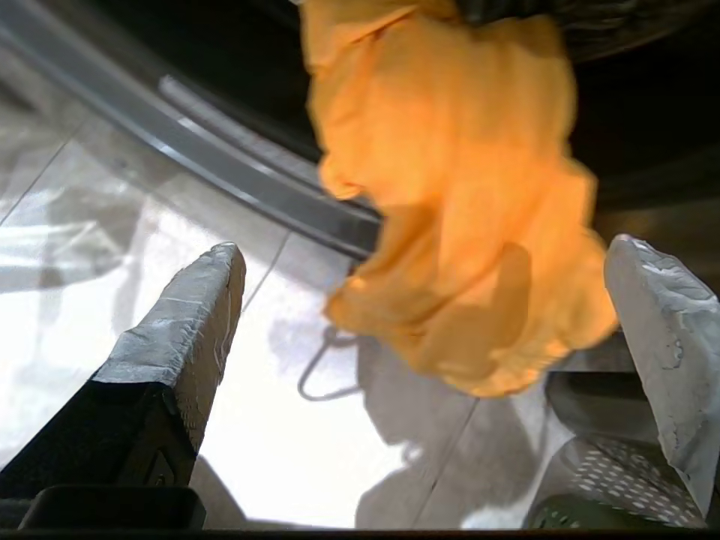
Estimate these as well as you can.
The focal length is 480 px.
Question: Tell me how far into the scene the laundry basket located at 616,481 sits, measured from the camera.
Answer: about 653 millimeters

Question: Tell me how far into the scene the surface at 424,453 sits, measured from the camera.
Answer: about 646 millimeters

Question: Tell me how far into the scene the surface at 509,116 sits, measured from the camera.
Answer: about 231 millimeters

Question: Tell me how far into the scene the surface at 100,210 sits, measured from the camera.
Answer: about 682 millimeters

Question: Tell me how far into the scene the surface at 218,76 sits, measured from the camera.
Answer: about 325 millimeters

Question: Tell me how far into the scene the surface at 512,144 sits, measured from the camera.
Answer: about 225 millimeters

